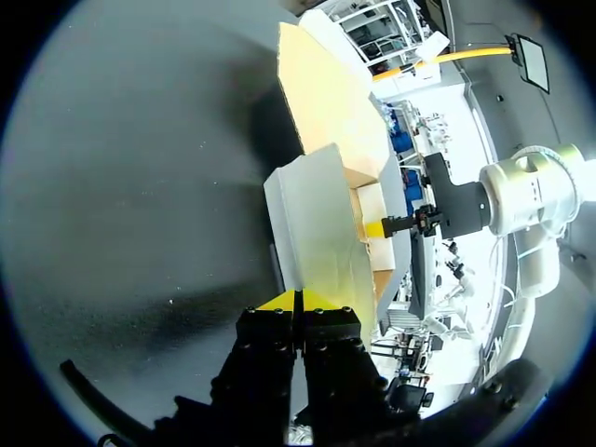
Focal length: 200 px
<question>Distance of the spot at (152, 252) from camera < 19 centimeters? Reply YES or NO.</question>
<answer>YES</answer>
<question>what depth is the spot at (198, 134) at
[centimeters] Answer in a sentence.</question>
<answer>The spot at (198, 134) sits about 11.3 centimeters away.</answer>
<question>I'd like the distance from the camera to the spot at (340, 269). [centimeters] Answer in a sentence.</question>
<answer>Its depth is about 11.9 centimeters.</answer>
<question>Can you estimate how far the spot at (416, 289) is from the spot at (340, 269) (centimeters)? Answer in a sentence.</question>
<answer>It comes to 137.4 centimeters.</answer>
